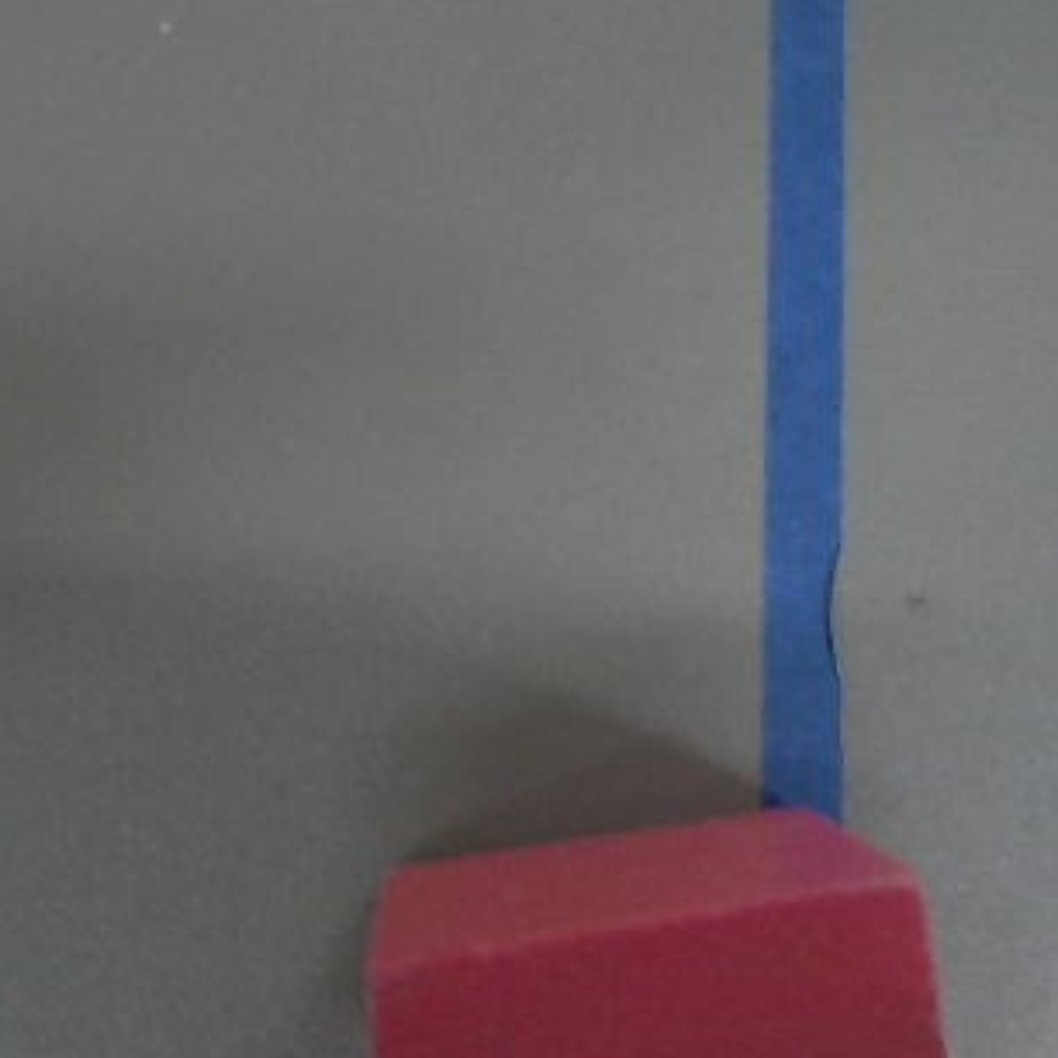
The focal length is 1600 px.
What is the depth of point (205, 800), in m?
0.187
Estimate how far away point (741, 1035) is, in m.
0.149
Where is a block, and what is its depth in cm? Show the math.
Position in the image: (710, 987)
Opposite edges: (371, 980), (935, 980)
Size in pixels = 935 - 371 = 564 px
Actual size ~ 5.3 cm
Distance = focal length * actual size / size in pixels = 1600 * 5.3 / 564 = 15.0 cm
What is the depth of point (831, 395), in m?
0.208
